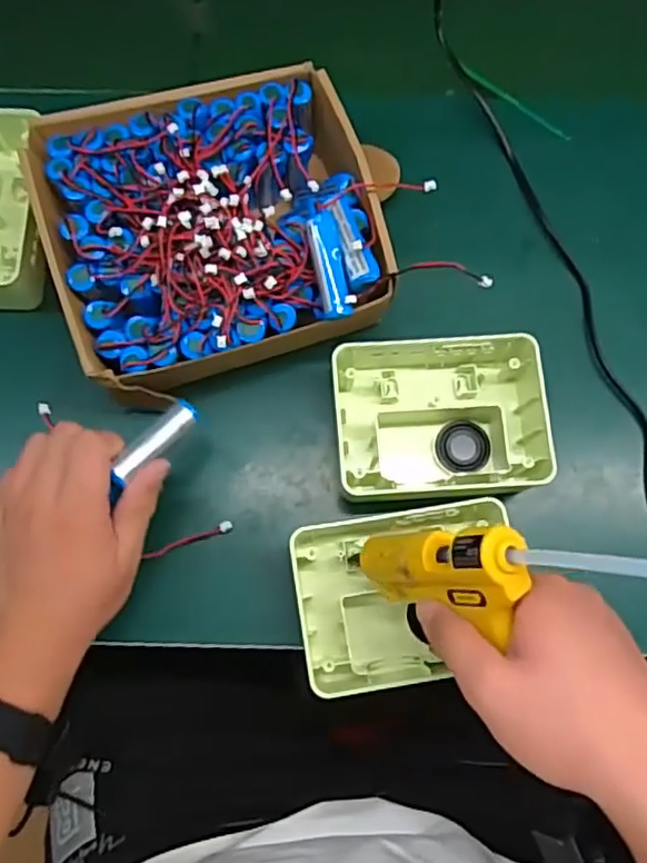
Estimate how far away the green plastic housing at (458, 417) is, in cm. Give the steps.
Endpoints: (334, 417), (550, 417)
Physical span ≈ 15.2 cm
Span in the image = 550 - 334 = 216 px
Focal length ≈ 680 px
Depth = focal length · physical span / span in the image = 680 · 15.2 / 216 = 47.9 cm
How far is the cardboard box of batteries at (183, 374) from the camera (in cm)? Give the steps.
Endpoints: (48, 269), (369, 168)
Physical span ≈ 23.8 cm
Span in the image = √((369 - 48)² + (269 - 168)²) = 337 px
Depth = focal length · physical span / span in the image = 680 · 23.8 / 337 = 48.0 cm
